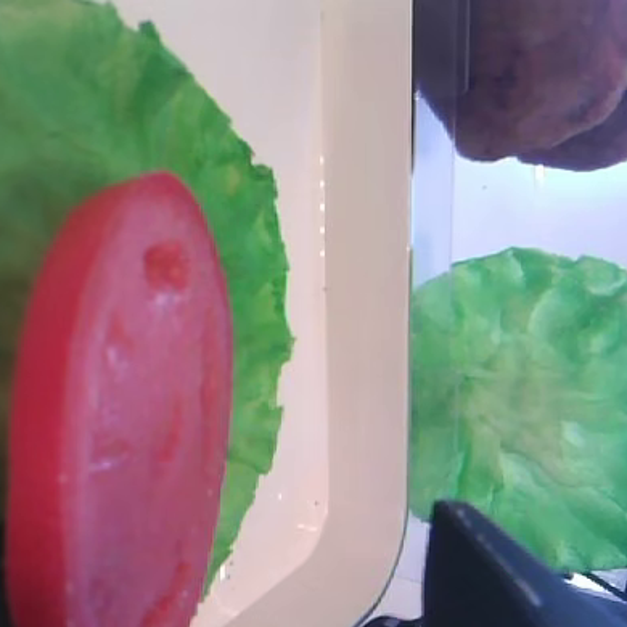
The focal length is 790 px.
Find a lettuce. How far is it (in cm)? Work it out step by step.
Position in the image: (573, 413)
Edges: (570, 570), (573, 261)
Size in pixels = sqrt((573 - 570)^2 + (570 - 261)^2) = 309 px
True size: about 11.1 cm
Depth = focal length * true size / size in pixels = 790 * 11.1 / 309 = 28.4 cm
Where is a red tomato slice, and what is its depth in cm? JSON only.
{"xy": [122, 378], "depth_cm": 9.7}
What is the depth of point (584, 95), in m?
0.200
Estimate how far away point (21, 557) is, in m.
0.086
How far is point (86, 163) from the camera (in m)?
0.137
